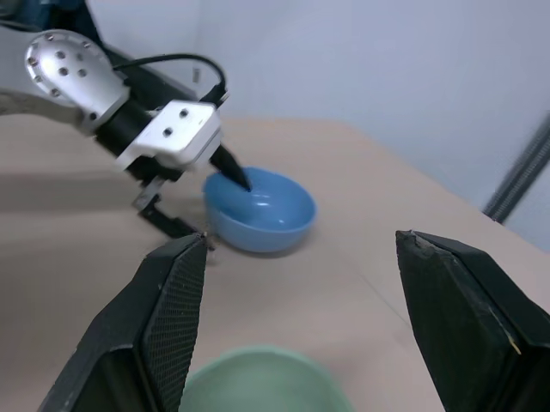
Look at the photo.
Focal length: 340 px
Q: As seen in the photo, which lies farther from the camera: the point at [288, 233] or the point at [302, 251]?
Options: the point at [302, 251] | the point at [288, 233]
A: the point at [302, 251]
Q: How much farther into the scene does the point at [172, 111] lie than the point at [163, 325]?
Options: 19.5cm | 36.3cm
A: 19.5cm
Q: Report the depth value at the point at [173, 151].
Options: 24.4cm | 146.0cm | 44.3cm | 80.5cm
A: 24.4cm
Q: what depth is the point at [512, 399] at
Options: 9.1cm | 5.9cm | 21.8cm | 14.1cm
A: 5.9cm
Q: Estimate the distance between the camera and the point at [444, 319].
Options: 4.0cm | 7.2cm
A: 7.2cm
